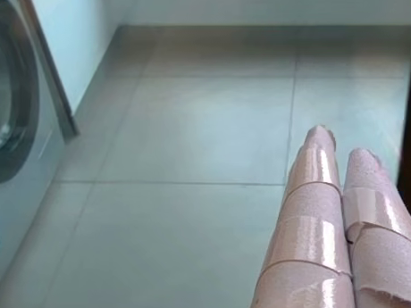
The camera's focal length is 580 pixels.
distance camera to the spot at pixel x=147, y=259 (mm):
897
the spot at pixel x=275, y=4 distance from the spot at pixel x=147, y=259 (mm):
481
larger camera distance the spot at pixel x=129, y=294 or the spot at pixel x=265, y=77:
spot at pixel x=129, y=294
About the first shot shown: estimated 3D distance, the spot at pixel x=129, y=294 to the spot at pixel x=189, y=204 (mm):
247
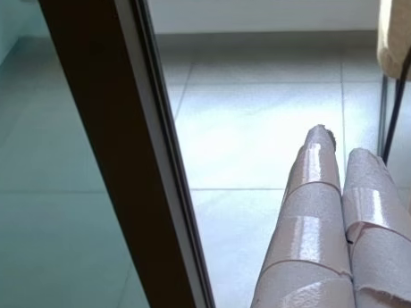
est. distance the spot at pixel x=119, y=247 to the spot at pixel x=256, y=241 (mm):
711
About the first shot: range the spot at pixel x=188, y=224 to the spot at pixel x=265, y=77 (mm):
288
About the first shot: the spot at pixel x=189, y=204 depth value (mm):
802
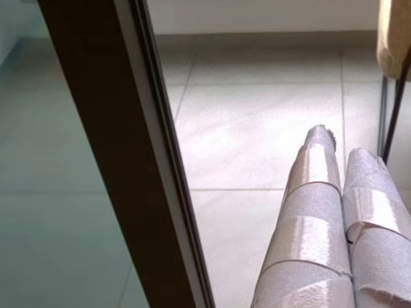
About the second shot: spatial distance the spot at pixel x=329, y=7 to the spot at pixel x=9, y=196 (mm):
1563
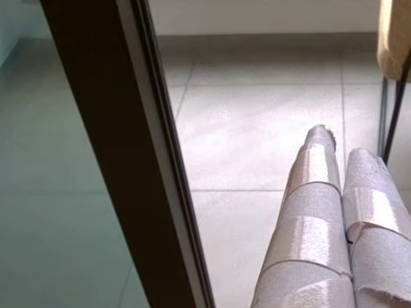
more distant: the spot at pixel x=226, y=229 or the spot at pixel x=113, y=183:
spot at pixel x=226, y=229
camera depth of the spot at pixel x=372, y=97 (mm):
1898
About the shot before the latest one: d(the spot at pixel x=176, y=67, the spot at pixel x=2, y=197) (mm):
1403
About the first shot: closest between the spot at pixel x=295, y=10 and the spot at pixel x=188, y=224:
spot at pixel x=295, y=10
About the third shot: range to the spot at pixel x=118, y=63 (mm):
629
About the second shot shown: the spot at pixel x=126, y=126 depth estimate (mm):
682
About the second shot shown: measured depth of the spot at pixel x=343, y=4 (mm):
2075
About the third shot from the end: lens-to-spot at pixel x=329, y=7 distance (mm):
2090
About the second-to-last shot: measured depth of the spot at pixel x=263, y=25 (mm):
2187
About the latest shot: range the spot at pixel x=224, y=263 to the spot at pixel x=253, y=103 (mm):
659
